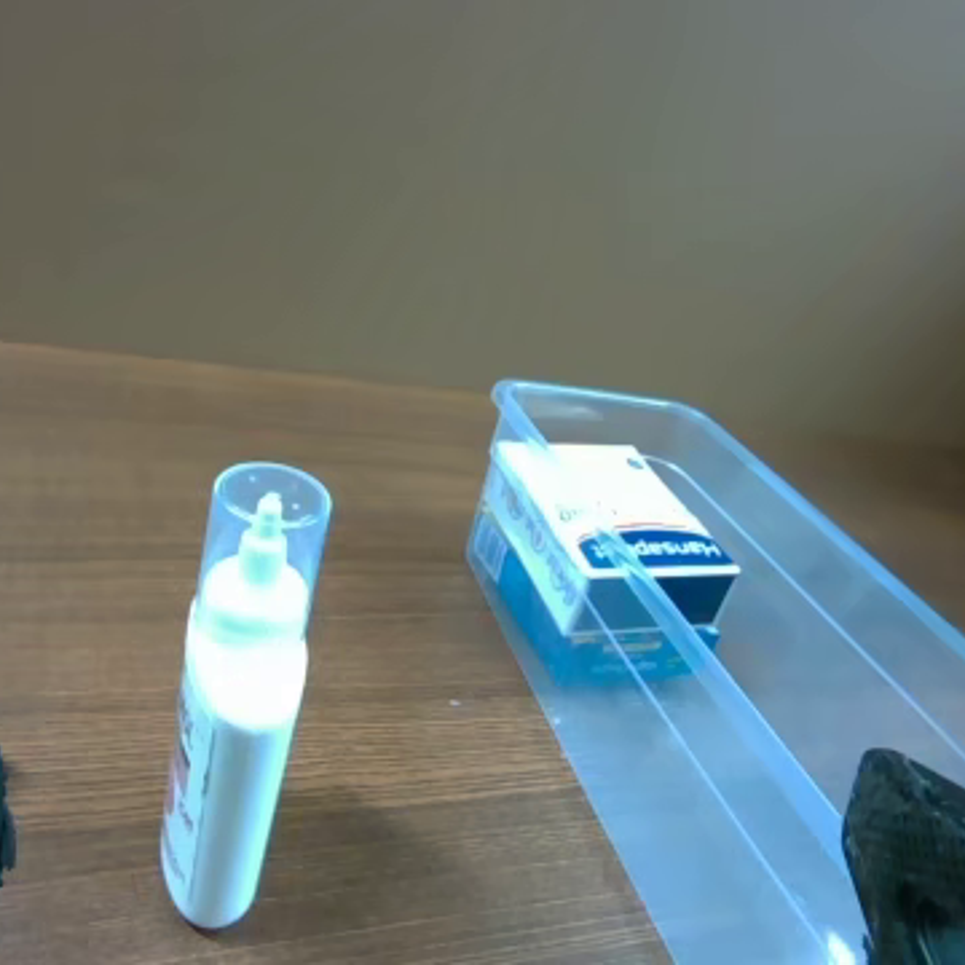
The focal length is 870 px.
Input: Panning which way, left or right, would be a mistake if you want the bottle at 245,671 centred in the shot? Format: JSON
Output: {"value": "right"}
Input: Was the camera aimed too far left to have the bottle at 245,671 centred? Format: JSON
Output: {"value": "no"}
